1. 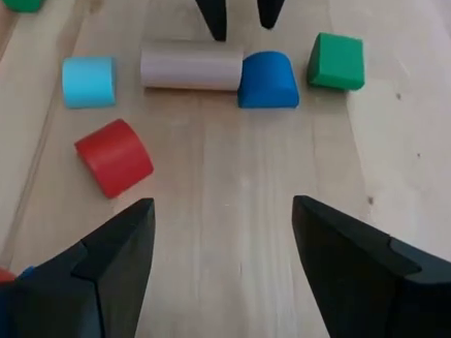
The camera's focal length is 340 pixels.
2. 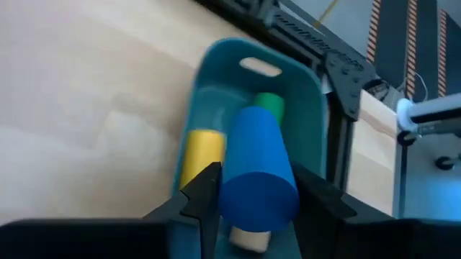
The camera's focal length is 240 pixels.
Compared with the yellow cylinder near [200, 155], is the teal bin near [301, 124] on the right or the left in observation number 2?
Right

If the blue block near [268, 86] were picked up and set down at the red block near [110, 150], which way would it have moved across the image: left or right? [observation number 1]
Left

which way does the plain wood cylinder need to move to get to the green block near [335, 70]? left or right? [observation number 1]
Right

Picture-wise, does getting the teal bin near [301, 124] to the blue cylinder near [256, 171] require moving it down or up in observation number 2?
Down

